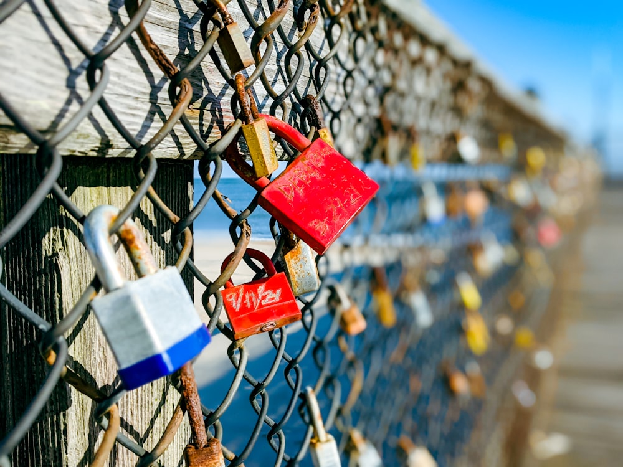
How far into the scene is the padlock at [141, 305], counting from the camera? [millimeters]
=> 290
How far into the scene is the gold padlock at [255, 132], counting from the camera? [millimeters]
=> 356
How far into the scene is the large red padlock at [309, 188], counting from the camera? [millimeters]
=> 365
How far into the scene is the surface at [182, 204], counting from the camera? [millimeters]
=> 390
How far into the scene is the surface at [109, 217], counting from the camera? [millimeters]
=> 306
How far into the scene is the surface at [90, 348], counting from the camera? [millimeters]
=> 359
